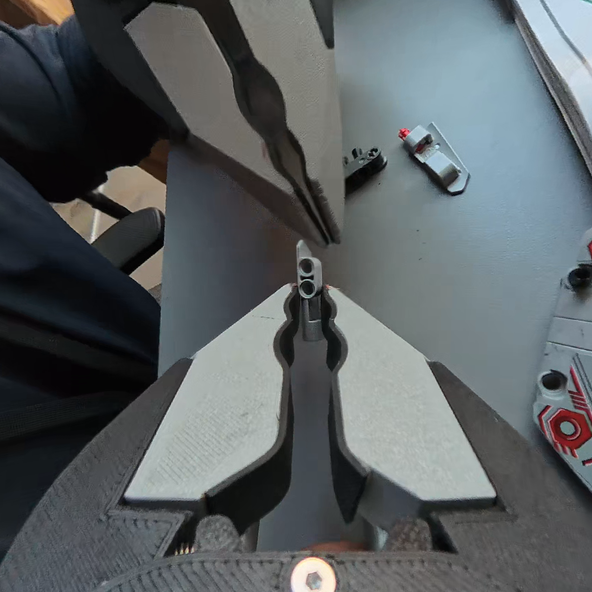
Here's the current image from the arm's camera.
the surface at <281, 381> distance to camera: 8.9 cm
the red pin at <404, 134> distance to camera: 17.9 cm
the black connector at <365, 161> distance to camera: 18.3 cm
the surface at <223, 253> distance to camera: 23.8 cm
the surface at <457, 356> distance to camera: 13.5 cm
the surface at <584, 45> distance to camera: 12.9 cm
